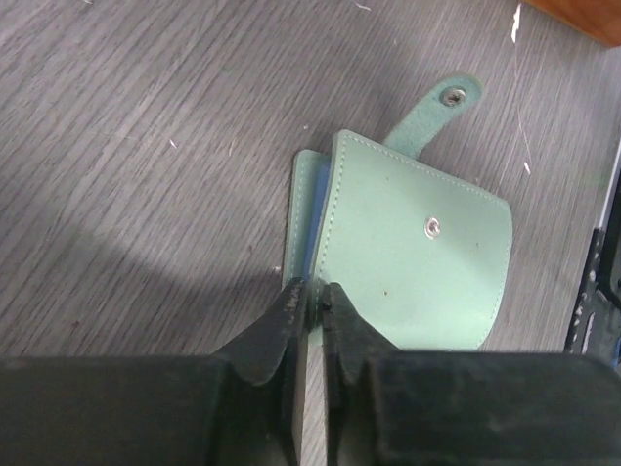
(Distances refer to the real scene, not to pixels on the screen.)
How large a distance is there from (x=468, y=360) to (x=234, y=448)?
22mm

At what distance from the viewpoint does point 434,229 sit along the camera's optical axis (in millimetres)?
178

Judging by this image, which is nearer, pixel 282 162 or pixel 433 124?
pixel 282 162

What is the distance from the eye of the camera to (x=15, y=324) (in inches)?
4.34

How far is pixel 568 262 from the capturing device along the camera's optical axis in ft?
0.926

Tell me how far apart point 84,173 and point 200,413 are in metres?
0.110

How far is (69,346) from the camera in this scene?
117 mm

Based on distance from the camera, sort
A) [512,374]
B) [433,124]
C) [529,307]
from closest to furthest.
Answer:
1. [512,374]
2. [433,124]
3. [529,307]

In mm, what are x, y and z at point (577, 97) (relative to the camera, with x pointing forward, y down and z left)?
(301, -98, -194)

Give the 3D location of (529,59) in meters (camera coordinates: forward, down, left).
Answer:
(0.264, -0.110, -0.139)

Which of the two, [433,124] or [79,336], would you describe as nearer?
[79,336]

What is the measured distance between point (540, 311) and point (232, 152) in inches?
8.59

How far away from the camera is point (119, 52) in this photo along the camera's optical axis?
0.128 m

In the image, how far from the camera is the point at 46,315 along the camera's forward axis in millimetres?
114

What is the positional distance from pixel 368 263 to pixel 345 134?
50 mm

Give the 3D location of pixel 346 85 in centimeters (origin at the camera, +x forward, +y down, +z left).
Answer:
(17.8, -6.2, -1.5)

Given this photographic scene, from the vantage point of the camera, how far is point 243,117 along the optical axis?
0.150 m

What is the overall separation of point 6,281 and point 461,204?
166mm

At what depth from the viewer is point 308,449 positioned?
15.9 cm

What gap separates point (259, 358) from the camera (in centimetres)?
7.8

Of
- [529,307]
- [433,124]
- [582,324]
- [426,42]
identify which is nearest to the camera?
[433,124]

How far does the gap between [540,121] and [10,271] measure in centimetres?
28.8
